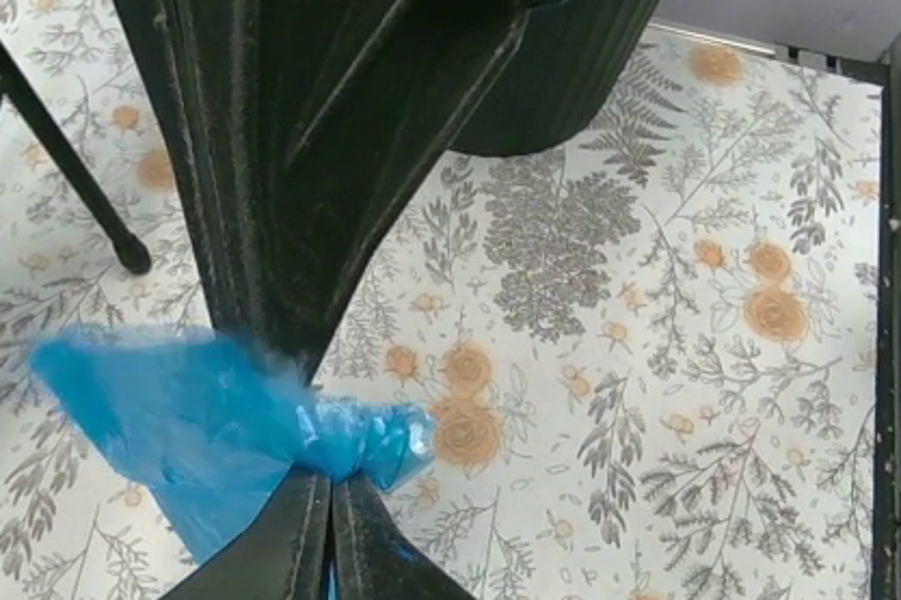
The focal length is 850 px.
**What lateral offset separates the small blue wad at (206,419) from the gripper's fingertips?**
Left 2.0 cm.

